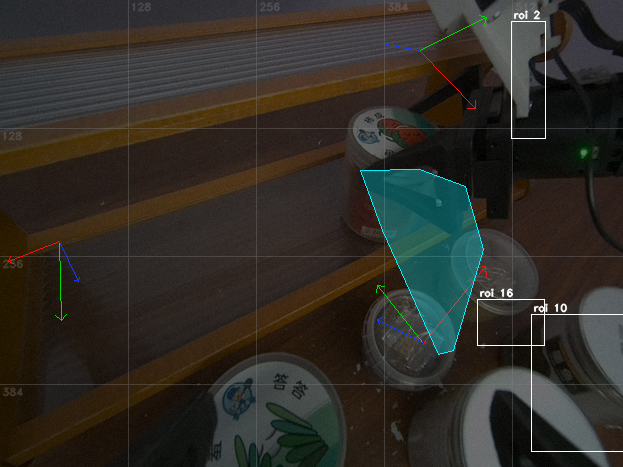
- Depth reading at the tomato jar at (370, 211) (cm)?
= 25.7
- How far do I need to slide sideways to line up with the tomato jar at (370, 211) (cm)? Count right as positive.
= 2.0
